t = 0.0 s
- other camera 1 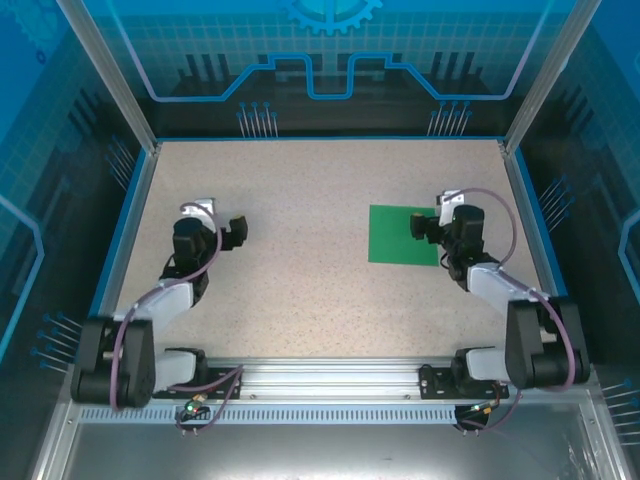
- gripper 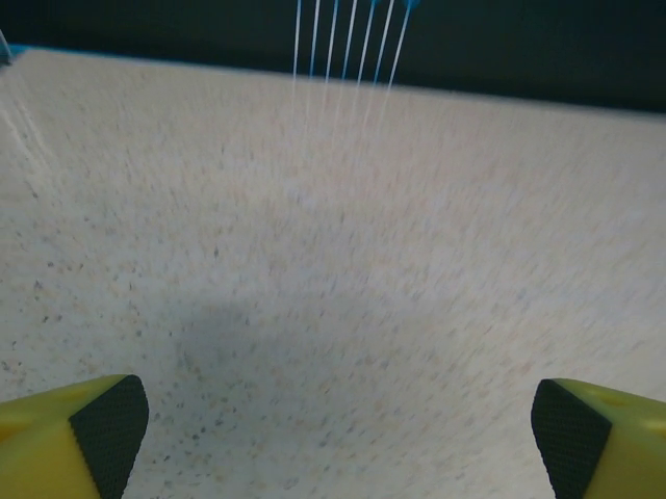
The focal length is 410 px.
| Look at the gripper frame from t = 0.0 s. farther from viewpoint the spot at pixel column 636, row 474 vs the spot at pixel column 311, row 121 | The spot at pixel column 311, row 121 |
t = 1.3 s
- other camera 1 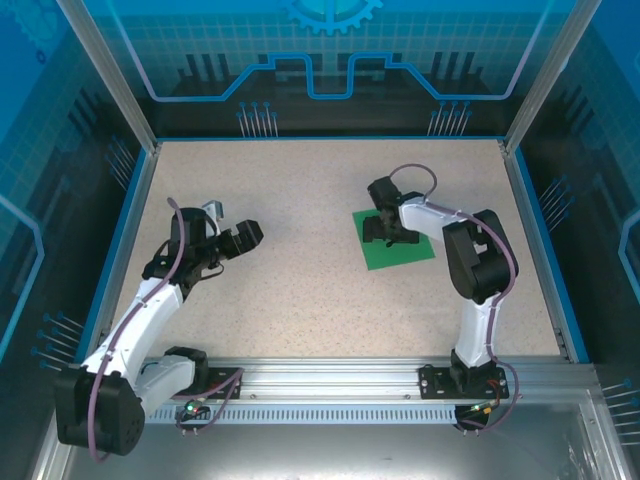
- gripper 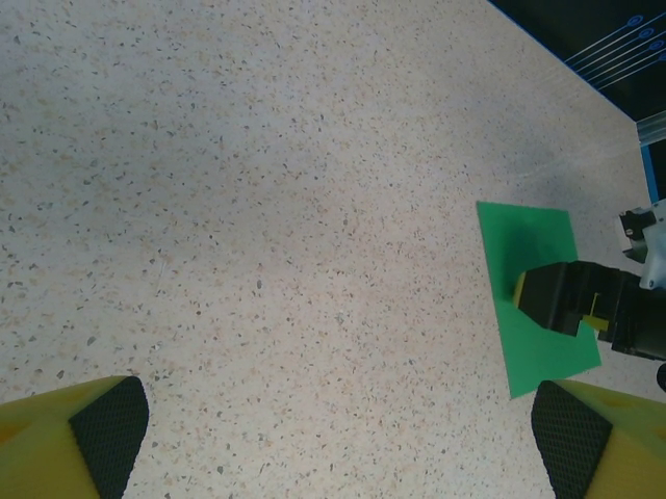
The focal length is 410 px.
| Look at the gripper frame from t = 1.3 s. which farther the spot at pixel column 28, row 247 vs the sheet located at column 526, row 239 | The sheet located at column 526, row 239 |
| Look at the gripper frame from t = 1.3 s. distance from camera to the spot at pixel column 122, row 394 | 8.4cm |
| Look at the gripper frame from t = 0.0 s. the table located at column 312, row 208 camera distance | 31.0cm |
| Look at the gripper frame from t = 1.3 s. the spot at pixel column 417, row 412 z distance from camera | 30.5cm |
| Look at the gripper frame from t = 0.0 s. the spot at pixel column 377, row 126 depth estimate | 39.4cm |
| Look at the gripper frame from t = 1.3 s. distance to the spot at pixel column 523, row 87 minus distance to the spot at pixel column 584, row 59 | -11.9cm |
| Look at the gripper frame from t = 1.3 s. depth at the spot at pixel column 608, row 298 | 33.0cm |
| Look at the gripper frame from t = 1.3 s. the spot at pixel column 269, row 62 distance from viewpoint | 29.4cm |
